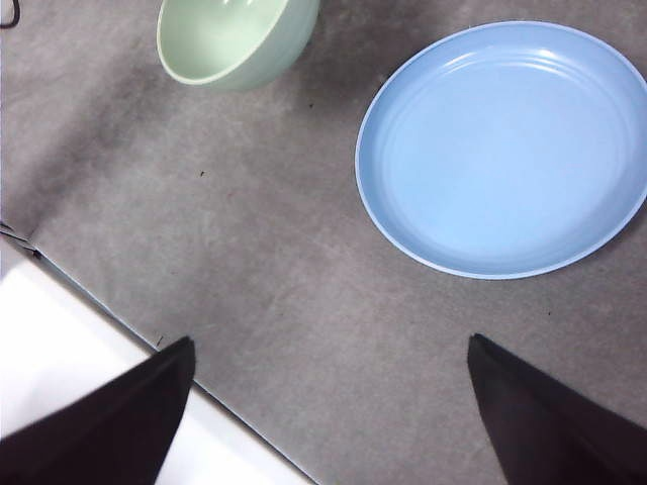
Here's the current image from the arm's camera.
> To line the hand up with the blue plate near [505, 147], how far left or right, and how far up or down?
0.129 metres to the right and 0.015 metres up, roughly.
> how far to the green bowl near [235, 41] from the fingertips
0.337 metres away.
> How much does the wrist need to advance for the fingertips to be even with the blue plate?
Roughly 0.237 metres ahead of the tips.
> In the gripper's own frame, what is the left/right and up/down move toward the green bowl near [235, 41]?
To center the green bowl near [235, 41] on the tool axis, the gripper moves 0.081 metres to the left and 0.089 metres up.
